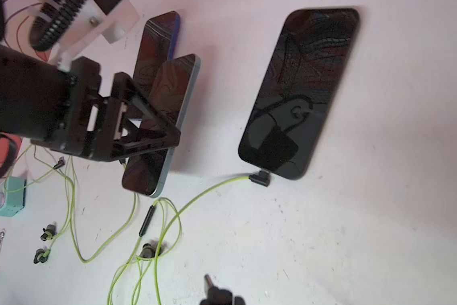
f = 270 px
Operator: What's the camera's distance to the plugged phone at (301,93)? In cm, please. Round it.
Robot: 25 cm
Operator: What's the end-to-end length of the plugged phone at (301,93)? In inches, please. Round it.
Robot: 6 in
